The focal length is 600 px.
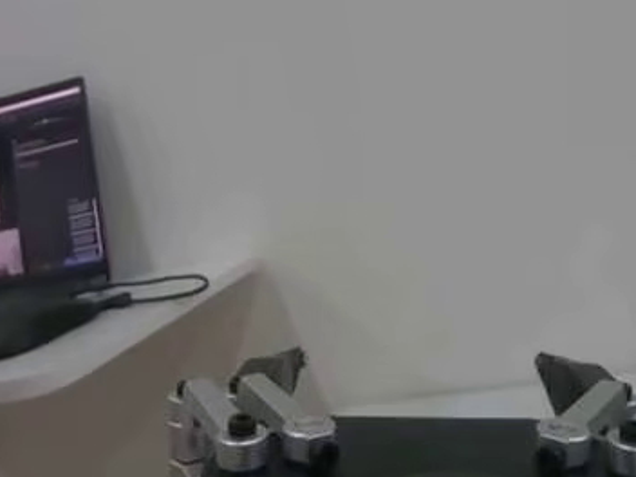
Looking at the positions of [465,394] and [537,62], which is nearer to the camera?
[537,62]

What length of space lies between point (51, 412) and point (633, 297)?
0.78 metres

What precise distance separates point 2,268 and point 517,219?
26.09 inches

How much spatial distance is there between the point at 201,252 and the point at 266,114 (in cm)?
19.5

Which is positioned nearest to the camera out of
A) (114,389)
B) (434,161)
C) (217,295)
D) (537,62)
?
(537,62)

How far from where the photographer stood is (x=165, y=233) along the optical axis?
793 mm

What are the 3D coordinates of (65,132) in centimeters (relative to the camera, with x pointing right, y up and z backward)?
(-31.5, 13.4, -79.3)

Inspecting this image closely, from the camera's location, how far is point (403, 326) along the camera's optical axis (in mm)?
707

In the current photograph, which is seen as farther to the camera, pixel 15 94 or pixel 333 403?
pixel 15 94

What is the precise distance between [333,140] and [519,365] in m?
0.34

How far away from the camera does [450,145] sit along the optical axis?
2.138 feet

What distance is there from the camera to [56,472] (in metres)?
0.91

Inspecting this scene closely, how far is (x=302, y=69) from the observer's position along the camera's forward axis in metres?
0.69

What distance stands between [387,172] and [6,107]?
511mm

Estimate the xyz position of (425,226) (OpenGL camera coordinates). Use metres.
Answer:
(0.125, 0.014, -0.677)

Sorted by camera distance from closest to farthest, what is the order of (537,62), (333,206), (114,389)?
(537,62) → (333,206) → (114,389)

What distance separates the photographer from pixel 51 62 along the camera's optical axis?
0.81 m

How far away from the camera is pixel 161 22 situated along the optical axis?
29.41 inches

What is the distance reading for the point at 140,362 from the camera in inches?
32.76

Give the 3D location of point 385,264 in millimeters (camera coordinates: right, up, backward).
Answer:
(81, -31, -702)

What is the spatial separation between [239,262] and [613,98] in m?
0.46

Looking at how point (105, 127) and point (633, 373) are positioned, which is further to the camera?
point (105, 127)

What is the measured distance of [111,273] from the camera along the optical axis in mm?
790
